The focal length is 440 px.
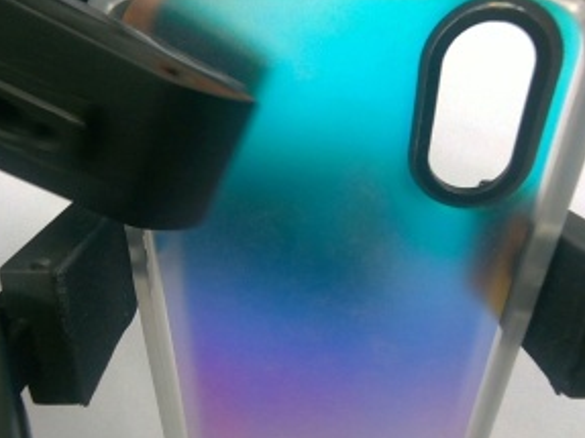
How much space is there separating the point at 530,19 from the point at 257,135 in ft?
0.140

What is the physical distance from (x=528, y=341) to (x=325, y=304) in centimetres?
4.1

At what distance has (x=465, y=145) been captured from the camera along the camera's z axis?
249mm

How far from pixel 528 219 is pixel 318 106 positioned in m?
0.040

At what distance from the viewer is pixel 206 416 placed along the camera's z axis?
99mm

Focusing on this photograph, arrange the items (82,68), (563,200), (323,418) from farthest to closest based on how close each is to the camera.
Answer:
1. (323,418)
2. (563,200)
3. (82,68)

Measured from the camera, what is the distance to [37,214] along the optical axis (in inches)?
10.77

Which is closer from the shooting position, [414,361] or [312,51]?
[312,51]

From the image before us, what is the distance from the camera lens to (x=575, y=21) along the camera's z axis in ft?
0.209

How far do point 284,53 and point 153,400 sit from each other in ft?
0.567

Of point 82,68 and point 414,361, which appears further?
point 414,361

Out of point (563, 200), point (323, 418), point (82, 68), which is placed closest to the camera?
point (82, 68)

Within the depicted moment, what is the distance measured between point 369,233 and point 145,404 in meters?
0.156

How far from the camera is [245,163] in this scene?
2.91 inches

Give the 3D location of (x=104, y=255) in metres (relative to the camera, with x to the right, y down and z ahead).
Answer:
(-0.033, 0.006, 0.076)

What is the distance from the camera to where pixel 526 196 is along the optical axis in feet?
0.246

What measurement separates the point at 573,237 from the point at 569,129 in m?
0.020

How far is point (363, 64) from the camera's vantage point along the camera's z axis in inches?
2.65

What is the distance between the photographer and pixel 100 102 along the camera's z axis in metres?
0.053

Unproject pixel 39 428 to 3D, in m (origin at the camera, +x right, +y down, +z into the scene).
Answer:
(-0.113, 0.094, 0.192)

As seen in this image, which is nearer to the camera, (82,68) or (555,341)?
(82,68)

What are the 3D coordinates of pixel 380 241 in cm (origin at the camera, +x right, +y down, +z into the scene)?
(1.6, 0.4, 8.2)

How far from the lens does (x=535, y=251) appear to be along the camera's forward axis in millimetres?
79
